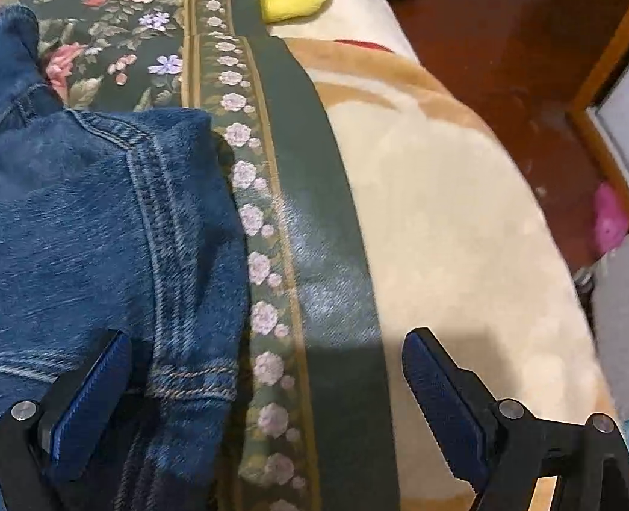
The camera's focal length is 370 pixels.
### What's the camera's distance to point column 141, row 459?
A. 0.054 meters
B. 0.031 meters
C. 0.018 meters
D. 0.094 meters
D

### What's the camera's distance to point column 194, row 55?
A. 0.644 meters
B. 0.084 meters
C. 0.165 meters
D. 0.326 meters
C

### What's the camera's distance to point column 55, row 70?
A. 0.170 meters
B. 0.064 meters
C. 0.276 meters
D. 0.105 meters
A

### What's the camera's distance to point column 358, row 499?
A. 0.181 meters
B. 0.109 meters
B

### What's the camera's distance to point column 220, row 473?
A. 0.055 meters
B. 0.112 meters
B

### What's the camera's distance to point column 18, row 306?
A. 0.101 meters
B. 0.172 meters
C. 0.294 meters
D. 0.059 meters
A

